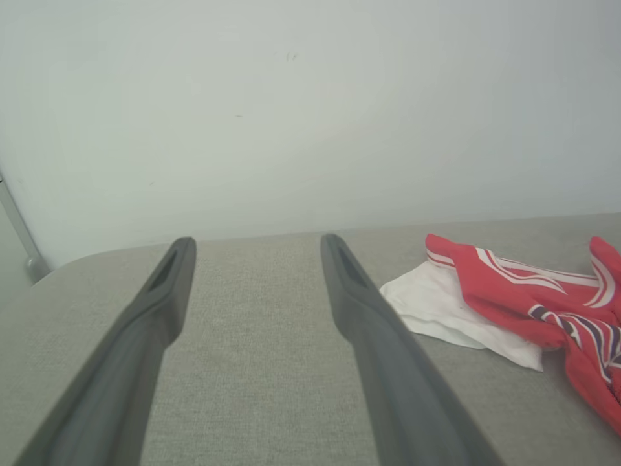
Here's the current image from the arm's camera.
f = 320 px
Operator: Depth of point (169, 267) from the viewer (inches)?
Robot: ~3.5 in
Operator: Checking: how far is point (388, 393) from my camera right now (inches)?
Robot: ~2.5 in
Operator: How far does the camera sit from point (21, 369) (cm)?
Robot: ~26.3 cm
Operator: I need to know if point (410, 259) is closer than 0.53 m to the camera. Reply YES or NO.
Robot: YES
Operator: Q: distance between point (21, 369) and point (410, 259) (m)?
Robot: ~0.425 m
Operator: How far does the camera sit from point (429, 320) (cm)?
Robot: ~29.7 cm
